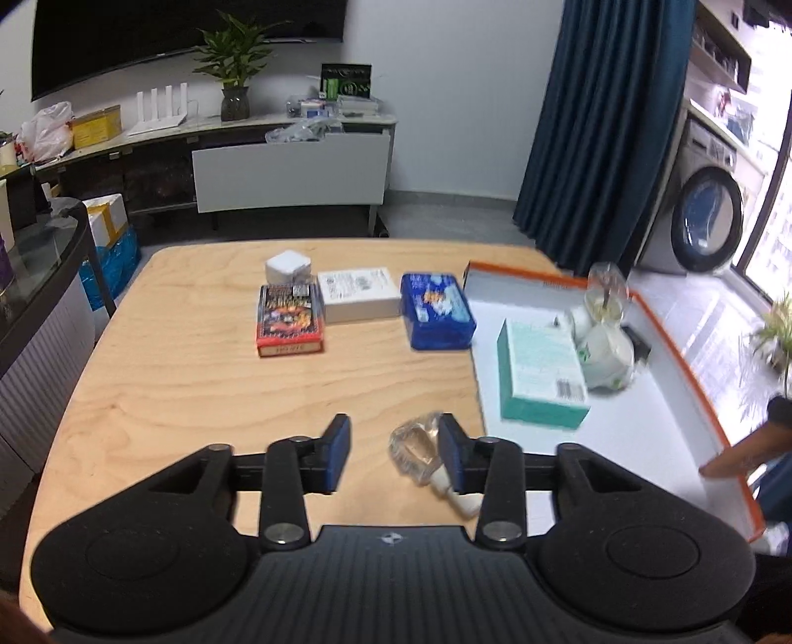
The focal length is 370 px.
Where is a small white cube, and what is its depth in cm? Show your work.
Location: (290, 267)
Opposite edges: (265, 268), (311, 264)
Apparent size = sqrt((311 - 265)**2 + (268 - 264)**2) = 46 px
Real size ~ 5.0 cm
Depth = focal length * real size / apparent size = 370 * 5.0 / 46 = 40.2 cm
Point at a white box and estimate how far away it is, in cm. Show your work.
Location: (364, 294)
Opposite edges: (322, 298), (398, 290)
Apparent size = sqrt((398 - 322)**2 + (298 - 290)**2) = 76 px
Real size ~ 7.5 cm
Depth = focal length * real size / apparent size = 370 * 7.5 / 76 = 36.5 cm
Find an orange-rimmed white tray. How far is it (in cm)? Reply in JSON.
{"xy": [658, 428], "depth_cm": 28.9}
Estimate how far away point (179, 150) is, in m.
0.965
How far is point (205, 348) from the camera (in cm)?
30.9
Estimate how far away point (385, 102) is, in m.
1.312
